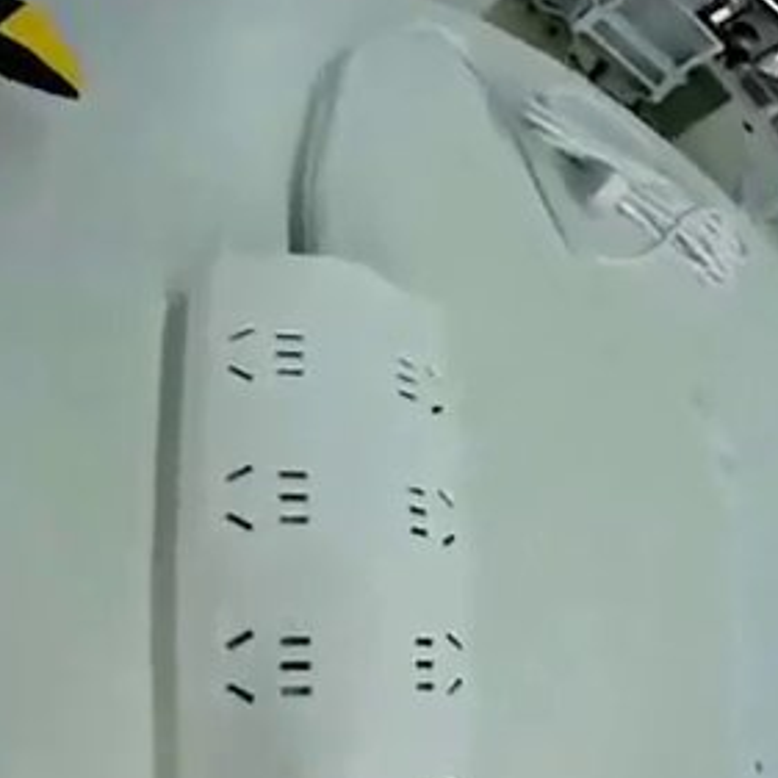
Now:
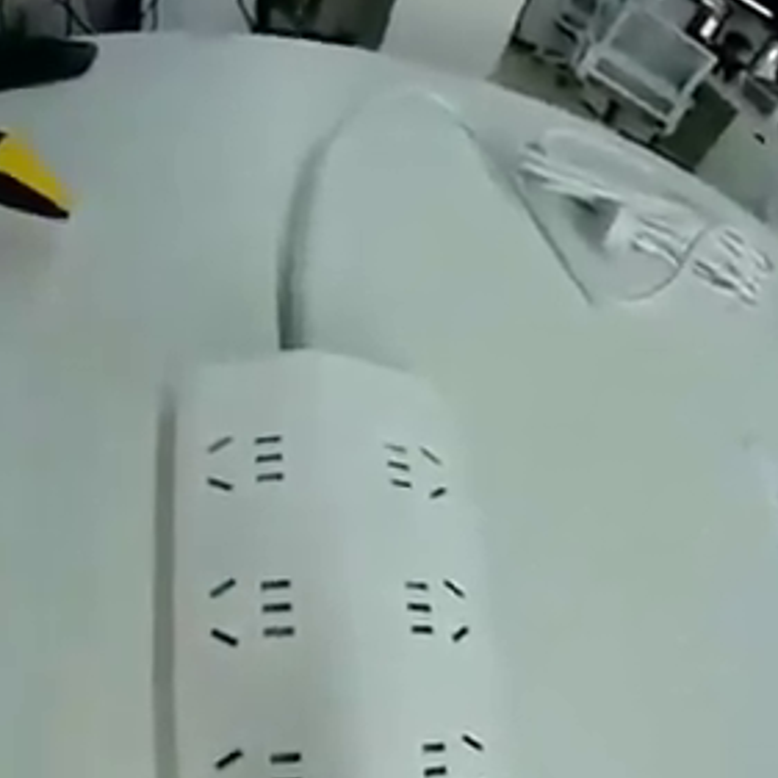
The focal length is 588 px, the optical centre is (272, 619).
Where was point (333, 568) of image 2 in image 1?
[344, 467]
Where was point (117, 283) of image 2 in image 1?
[127, 166]
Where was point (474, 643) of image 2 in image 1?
[459, 551]
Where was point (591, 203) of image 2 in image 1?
[582, 161]
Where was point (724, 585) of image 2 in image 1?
[665, 531]
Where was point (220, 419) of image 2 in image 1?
[242, 309]
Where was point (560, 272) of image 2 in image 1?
[549, 222]
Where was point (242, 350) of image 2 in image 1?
[255, 249]
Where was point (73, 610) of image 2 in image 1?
[73, 487]
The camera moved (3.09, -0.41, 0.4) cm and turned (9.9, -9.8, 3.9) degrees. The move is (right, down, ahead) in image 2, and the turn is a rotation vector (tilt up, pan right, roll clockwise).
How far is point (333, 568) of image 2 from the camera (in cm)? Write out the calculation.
Same point in image 1: (344, 467)
Lens distortion: small
Without the rotation = (344, 467) rotated by (-9.9, 9.8, -3.9) degrees = (438, 561)
Shift in x = 438 - 333 = 105 px
Pixels from centre = 438 - 272 = 166 px
Depth = (focal length * move right - pixels from centre * move ahead) / shift = (588 * 3.09 - 166 * 0.4) / 105 = (1816.92 - 66.4) / 105 = 1750.52 / 105 = 16.7 cm
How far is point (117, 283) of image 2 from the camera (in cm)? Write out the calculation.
Same point in image 1: (127, 166)
Lens distortion: too large to triangulate
Estimated depth ~ 22.1 cm
